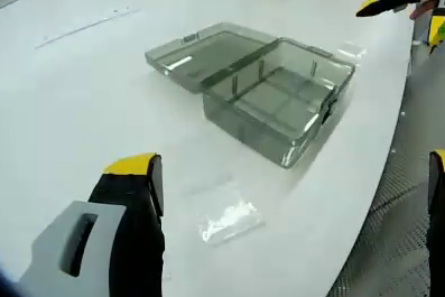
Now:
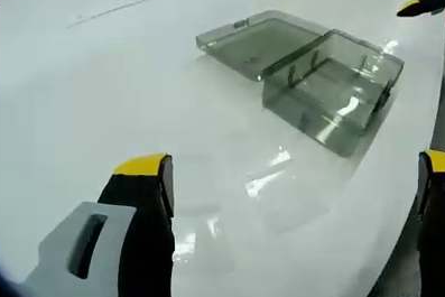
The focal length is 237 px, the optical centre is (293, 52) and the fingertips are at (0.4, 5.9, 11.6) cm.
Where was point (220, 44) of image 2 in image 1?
[168, 59]
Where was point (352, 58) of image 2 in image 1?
[302, 66]
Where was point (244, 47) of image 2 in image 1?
[192, 61]
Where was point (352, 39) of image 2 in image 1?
[301, 46]
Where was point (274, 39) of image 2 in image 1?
[220, 51]
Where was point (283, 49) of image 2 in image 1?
[226, 61]
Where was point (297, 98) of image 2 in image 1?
[241, 109]
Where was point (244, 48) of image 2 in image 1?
[191, 62]
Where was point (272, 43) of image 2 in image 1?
[219, 55]
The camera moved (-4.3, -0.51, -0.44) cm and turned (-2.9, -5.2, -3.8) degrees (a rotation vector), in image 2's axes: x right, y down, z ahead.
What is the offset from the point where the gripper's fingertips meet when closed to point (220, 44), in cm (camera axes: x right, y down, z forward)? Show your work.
In image 1: (168, 59)
Lens distortion: too large to triangulate
Depth by eye ≈ 29.9 cm
Right of the camera ≈ -9.6 cm
Down from the camera ≈ -1.1 cm
Offset = (right, down, depth) - fingertips = (-9.6, -1.1, 29.9) - (0.4, 5.9, 11.6) = (-10.0, -7.0, 18.3) cm
Would closing now pinch that exact spot? no
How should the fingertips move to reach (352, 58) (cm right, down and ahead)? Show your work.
In image 1: (302, 66)
Lens distortion: small
Corrected for the turn = (302, 66) rotated by (2.9, 5.2, 3.8) degrees = (323, 55)
Shift in x = 323 - 352 = -29 px
Pixels from centre = 323 - 293 = 30 px
Depth = (focal length × move right - pixels from centre × move ahead) / shift = (237 × (-4.3) - 30 × (-0.44)) / (-29) = (-1019.1 - (-13.2)) / (-29) = -1005.9 / (-29) = 34.7 cm
Right of the camera = (x - centre x) × depth / focal length = (352 - 293) × 34.7 / 237 = 8.6 cm
Down from the camera = (y - centre y) × depth / focal length = (58 - 52) × 34.7 / 237 = 0.9 cm
Offset = (right, down, depth) - fingertips = (8.6, 0.9, 34.7) - (0.4, 5.9, 11.6) = (8.2, -5.0, 23.1) cm
Would closing now pinch that exact spot? no
